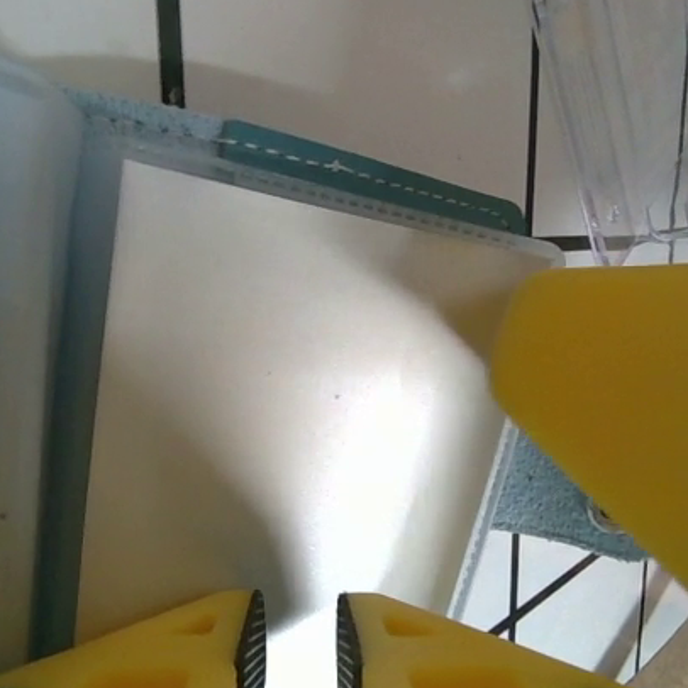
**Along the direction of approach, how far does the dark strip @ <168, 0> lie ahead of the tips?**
around 3.4cm

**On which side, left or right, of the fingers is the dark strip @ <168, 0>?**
left

